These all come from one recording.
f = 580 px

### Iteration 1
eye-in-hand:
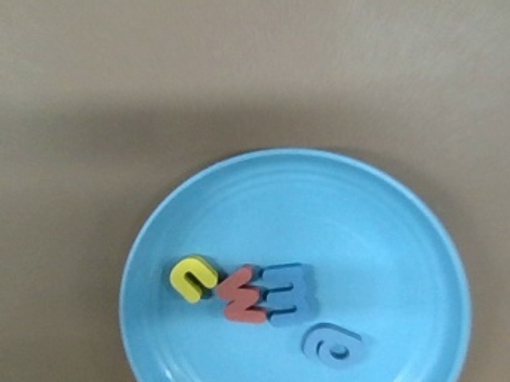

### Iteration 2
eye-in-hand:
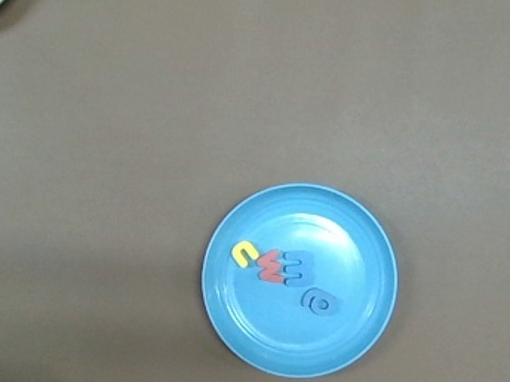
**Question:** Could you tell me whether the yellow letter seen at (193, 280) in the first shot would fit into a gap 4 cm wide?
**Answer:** Yes

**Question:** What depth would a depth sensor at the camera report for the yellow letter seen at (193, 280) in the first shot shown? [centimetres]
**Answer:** The camera is separated from the yellow letter seen at (193, 280) in the first shot shown by 33.8 cm.

